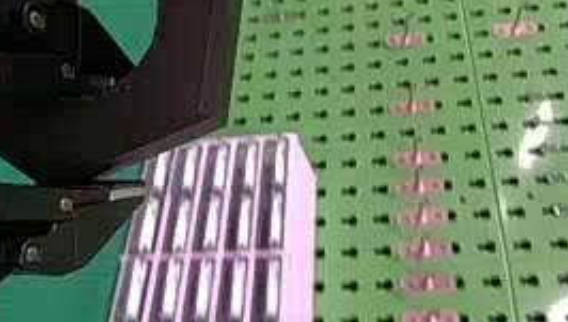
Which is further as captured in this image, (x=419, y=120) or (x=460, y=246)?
(x=419, y=120)

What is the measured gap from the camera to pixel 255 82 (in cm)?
88.5

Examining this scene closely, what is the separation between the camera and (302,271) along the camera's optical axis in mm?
627

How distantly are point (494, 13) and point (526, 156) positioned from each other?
30.2 cm

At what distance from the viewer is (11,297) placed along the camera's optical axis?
45.1 centimetres

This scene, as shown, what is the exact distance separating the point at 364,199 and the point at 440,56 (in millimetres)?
306

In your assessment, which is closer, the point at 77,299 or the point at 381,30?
the point at 77,299

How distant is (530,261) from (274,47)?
1.946 ft

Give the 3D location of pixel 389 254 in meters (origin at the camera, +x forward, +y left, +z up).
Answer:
(0.689, -0.160, -0.141)

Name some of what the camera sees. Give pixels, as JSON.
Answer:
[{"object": "nut", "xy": [197, 39]}]

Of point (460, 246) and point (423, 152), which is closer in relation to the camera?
point (460, 246)

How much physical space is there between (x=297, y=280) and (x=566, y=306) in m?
0.357

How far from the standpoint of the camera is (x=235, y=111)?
34.02 inches

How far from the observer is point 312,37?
89.9cm

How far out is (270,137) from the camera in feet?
2.093

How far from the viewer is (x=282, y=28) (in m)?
0.931

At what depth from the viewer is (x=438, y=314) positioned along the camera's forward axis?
620mm

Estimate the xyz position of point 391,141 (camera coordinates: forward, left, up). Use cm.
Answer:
(75.5, -18.1, 3.2)
